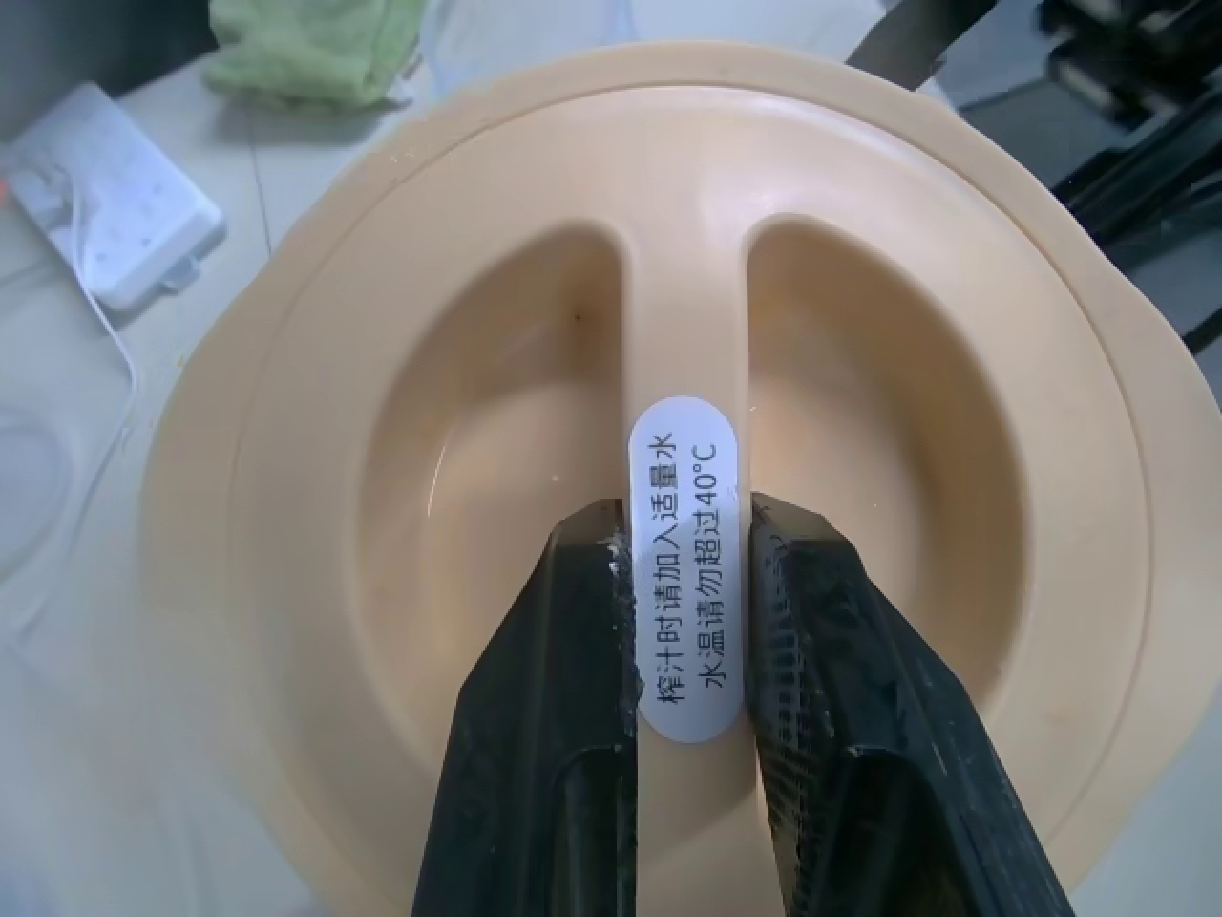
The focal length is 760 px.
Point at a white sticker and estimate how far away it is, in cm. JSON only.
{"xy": [680, 444], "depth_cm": 9.2}
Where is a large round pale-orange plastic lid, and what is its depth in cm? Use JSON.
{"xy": [766, 234], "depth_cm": 10.3}
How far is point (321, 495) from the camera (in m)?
0.10
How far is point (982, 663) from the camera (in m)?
0.10
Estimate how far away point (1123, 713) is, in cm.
9.7
